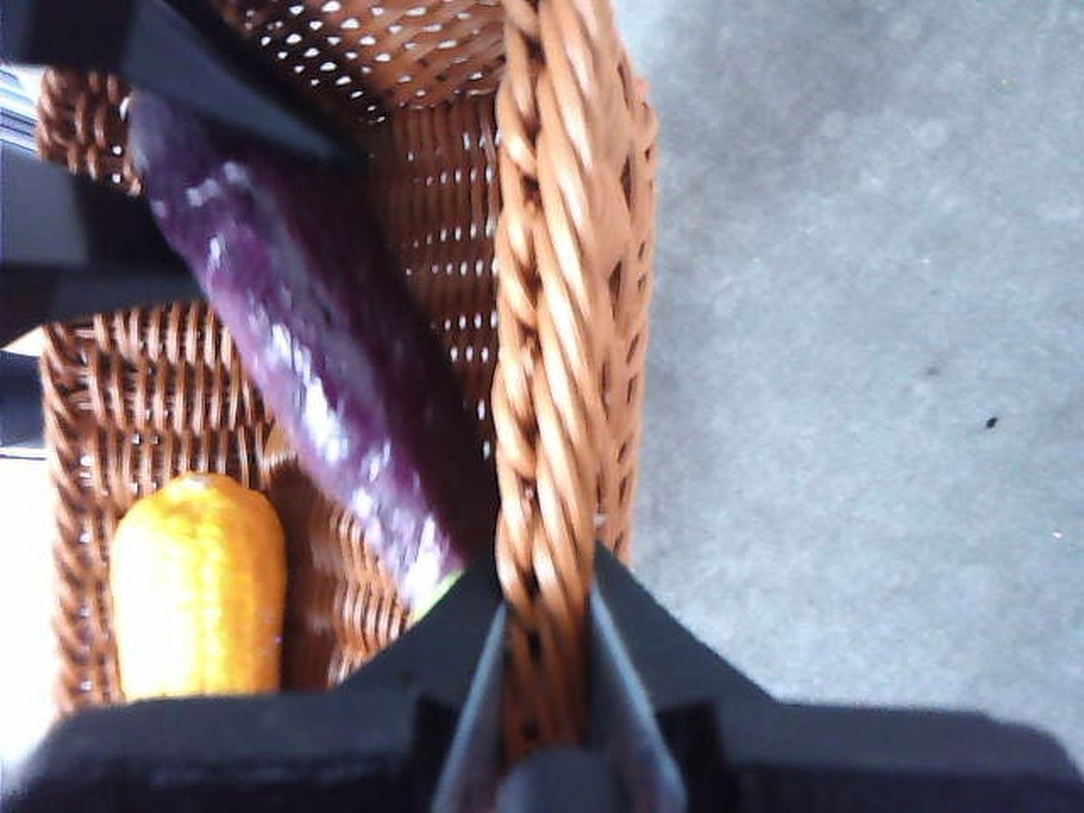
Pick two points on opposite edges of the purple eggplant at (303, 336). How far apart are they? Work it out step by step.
True size ≈ 4.3 cm
Opposite edges: (247, 370), (402, 277)
Size in the image = √((402 - 247)² + (370 - 277)²) = 181 px
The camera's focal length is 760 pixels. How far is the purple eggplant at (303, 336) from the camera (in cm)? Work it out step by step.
Depth = focal length × true size / size in the image = 760 × 4.3 / 181 = 18.1 cm
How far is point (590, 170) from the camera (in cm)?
10.9
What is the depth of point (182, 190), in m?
0.177
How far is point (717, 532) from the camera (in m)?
0.297
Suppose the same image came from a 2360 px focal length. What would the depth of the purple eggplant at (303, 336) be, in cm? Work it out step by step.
Depth = focal length × true size / size in the image = 2360 × 4.3 / 181 = 56.1 cm
